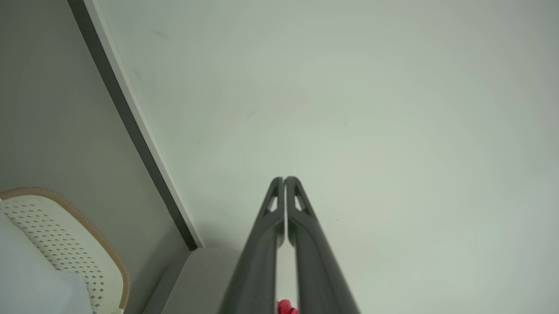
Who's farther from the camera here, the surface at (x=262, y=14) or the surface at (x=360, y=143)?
the surface at (x=360, y=143)

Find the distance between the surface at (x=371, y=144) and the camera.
59.1 cm

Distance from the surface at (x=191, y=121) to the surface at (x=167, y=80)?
11.4 cm

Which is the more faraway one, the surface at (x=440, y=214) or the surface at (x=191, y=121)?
the surface at (x=440, y=214)

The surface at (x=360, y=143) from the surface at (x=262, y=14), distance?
39.6 cm

